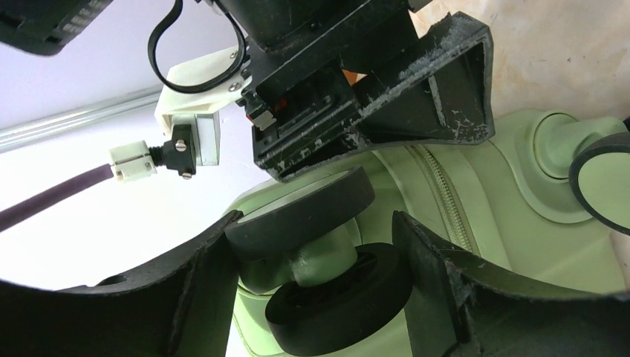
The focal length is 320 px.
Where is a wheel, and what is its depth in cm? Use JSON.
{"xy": [322, 316], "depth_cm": 10.1}
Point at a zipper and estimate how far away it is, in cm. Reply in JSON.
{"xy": [432, 169], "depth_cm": 17.2}
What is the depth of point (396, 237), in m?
0.146
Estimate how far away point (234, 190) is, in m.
0.730
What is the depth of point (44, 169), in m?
0.704
